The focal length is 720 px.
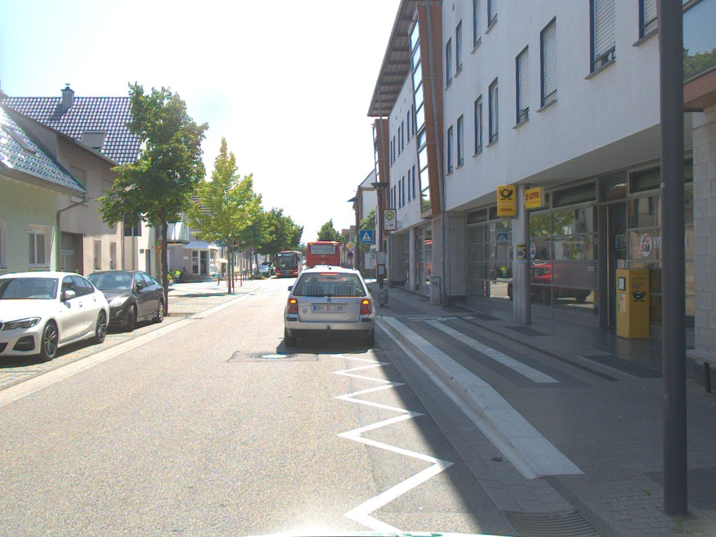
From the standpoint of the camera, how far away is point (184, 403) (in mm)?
7991

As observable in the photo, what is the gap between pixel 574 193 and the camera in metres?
16.6

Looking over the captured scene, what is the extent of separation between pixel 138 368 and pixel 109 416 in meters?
3.88

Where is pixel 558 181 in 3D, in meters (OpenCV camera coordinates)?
(4.49, -1.85, 16.22)

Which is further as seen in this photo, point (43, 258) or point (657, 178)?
point (43, 258)

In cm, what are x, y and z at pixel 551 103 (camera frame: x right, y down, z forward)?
(358, -289, 1335)

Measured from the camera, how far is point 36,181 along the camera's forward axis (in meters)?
21.7

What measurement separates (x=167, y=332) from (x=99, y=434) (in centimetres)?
1120

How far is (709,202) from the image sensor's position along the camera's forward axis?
821 cm

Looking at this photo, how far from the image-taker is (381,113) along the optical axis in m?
54.8

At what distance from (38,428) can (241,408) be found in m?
2.01

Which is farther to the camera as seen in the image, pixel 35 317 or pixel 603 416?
pixel 35 317

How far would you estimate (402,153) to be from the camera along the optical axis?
37866 millimetres

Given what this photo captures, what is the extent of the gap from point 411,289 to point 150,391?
27.9 meters

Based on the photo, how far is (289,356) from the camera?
40.2 ft

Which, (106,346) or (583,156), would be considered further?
(106,346)

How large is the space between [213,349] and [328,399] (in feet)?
18.5

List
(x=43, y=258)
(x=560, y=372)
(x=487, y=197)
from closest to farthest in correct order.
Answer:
(x=560, y=372), (x=487, y=197), (x=43, y=258)

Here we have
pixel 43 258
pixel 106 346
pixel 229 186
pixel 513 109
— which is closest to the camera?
pixel 106 346

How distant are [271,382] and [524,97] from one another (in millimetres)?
9235

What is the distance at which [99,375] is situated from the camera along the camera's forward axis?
10520 mm

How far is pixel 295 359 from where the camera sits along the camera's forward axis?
11.8 meters

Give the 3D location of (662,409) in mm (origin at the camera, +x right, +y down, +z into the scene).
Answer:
(2947, 1296, 7045)
